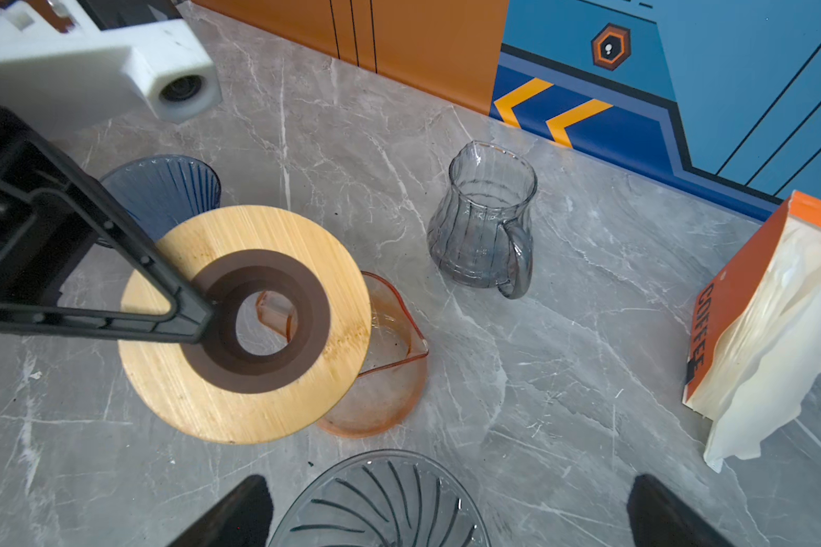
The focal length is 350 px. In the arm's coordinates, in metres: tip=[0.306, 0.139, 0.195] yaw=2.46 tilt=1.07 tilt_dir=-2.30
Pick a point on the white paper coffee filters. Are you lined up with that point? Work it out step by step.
White paper coffee filters: at (780, 336)
Spot straight below the gripper: (433, 520)
Gap right in the picture ≈ 0.240 m
Gap up in the picture ≈ 0.102 m
Picture right, in the arm's axes = (cos(yaw), sin(yaw)) = (cos(2.46), sin(2.46)) = (-0.777, 0.630)
Picture up, in the arm's axes = (-sin(yaw), cos(yaw)) = (-0.630, -0.777)
Move = gap right · picture right + gap up · picture up = 0.240 · (-0.777, 0.630) + 0.102 · (-0.630, -0.777) = (-0.251, 0.072) m
New position = tip + move = (0.306, 0.139) + (-0.251, 0.072) = (0.055, 0.211) m
Distance to move = √((-0.251)² + 0.072²) = 0.261 m
Lined up (within 0.02 m)? 0.261 ≥ 0.02, so no
